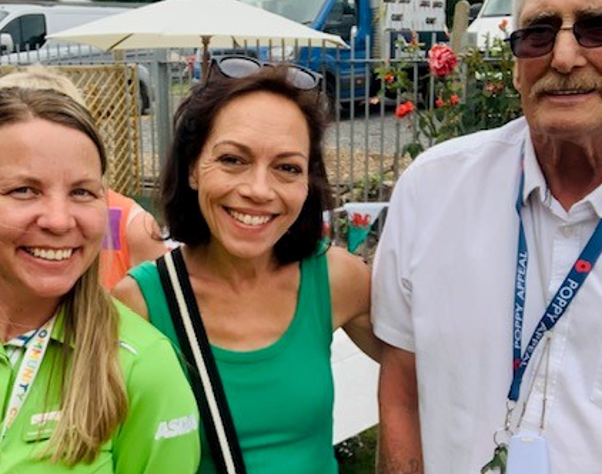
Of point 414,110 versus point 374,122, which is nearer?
point 414,110

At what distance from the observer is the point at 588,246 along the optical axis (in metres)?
1.81

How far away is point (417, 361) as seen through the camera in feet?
6.70

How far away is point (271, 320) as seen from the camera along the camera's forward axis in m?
2.13

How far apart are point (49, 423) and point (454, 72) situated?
4602mm

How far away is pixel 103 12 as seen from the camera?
2205 centimetres

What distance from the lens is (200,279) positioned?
2169mm

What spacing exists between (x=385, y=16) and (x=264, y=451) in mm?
15295

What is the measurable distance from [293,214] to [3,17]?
1623 cm

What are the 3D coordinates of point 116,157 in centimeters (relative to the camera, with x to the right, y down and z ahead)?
(-223, -95, 994)

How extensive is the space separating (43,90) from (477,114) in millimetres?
4112

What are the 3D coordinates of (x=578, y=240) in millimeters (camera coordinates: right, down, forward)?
(609, 9, 1845)

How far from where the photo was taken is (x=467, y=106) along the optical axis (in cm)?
556

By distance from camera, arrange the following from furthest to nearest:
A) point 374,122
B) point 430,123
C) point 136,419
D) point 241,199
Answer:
point 374,122
point 430,123
point 241,199
point 136,419

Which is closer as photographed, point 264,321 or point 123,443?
point 123,443

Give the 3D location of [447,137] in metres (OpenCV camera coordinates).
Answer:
(0.98, -0.66, 5.65)

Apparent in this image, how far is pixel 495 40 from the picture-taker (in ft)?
19.8

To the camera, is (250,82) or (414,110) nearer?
(250,82)

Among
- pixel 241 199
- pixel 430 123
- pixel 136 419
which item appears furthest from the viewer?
pixel 430 123

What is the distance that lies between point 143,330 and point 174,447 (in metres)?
0.28

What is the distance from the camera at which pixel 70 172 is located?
1.82m

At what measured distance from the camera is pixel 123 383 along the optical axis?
1717mm

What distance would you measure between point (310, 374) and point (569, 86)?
2.98ft
